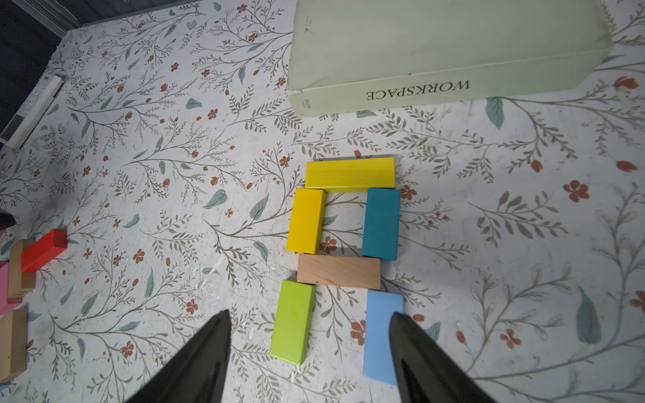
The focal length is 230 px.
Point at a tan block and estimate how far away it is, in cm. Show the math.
Pixel: (321, 269)
Endpoints: (298, 266), (380, 274)
Size in pixels = √((380 - 298)² + (274 - 266)²) = 82 px
Actual size ≈ 7.5 cm
Distance = focal length · actual size / size in pixels = 230 · 7.5 / 82 = 21.0 cm
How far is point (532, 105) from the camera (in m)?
0.214
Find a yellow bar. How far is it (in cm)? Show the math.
Pixel: (350, 175)
Endpoints: (305, 178), (394, 173)
Size in pixels = √((394 - 305)² + (178 - 173)²) = 89 px
Actual size ≈ 8.9 cm
Distance = focal length · actual size / size in pixels = 230 · 8.9 / 89 = 23.0 cm
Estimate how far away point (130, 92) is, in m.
0.398
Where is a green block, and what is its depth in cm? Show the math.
Pixel: (290, 339)
Endpoints: (275, 319), (309, 325)
Size in pixels = √((309 - 275)² + (325 - 319)²) = 35 px
Actual size ≈ 3.2 cm
Distance = focal length · actual size / size in pixels = 230 · 3.2 / 35 = 21.0 cm
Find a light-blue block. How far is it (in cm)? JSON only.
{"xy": [384, 304], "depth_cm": 18.7}
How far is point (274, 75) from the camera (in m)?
0.317
